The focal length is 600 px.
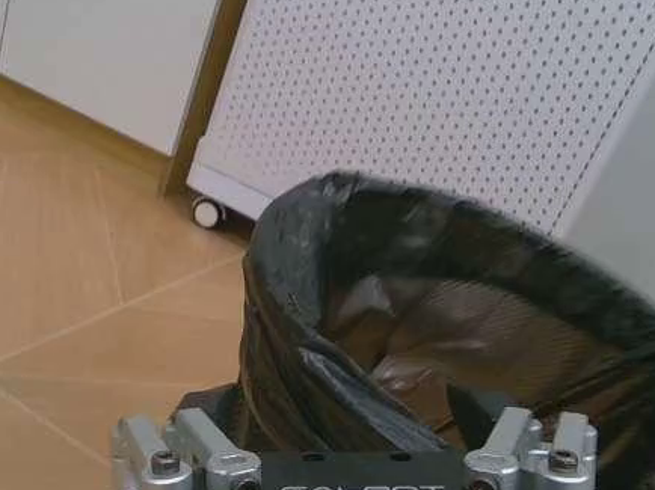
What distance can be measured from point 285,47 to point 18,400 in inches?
23.59

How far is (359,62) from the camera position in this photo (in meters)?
0.831

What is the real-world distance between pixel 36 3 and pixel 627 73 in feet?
3.077

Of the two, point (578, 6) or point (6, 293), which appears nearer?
point (6, 293)

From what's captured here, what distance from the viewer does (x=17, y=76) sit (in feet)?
3.490

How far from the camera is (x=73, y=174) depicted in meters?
0.974

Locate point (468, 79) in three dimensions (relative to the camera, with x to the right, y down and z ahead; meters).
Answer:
(0.184, -0.217, 0.789)

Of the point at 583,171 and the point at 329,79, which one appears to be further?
the point at 329,79

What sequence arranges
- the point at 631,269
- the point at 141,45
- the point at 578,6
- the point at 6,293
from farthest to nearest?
the point at 631,269, the point at 141,45, the point at 578,6, the point at 6,293

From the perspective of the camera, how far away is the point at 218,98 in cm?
93.1

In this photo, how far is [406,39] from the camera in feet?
2.643

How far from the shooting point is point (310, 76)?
0.859 meters

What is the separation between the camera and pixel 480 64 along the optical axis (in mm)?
781

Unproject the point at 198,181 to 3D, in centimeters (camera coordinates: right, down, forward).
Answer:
(-20.8, -10.2, 95.3)

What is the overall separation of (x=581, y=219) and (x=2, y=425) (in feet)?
3.786

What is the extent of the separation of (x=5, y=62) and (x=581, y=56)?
3.155ft

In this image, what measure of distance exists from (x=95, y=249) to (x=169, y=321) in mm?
174

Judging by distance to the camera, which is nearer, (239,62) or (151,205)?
(239,62)

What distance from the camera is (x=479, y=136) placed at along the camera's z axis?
79.8 centimetres

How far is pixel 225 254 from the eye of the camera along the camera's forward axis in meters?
0.916

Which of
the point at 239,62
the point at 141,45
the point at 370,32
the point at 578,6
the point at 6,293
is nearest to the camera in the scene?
the point at 6,293

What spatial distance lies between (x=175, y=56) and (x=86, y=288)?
1.486 feet

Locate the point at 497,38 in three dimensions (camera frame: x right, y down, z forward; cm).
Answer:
(21.5, -26.3, 76.8)
